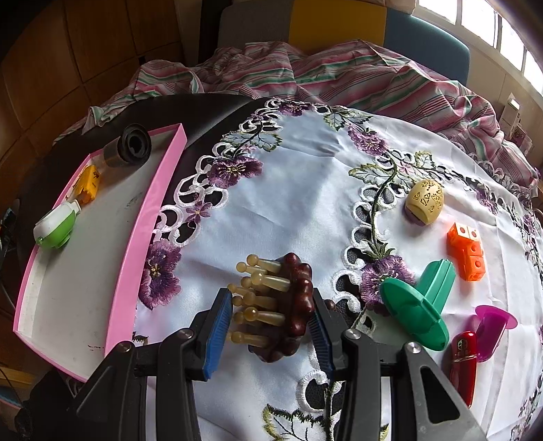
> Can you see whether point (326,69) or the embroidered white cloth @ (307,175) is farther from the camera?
Point (326,69).
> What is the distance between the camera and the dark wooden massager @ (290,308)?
About 0.094 metres.
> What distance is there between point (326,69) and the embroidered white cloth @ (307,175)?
About 0.484 metres.
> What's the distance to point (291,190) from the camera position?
About 0.210 metres.
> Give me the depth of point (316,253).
About 0.168 metres.
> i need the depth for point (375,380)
About 0.047 metres.
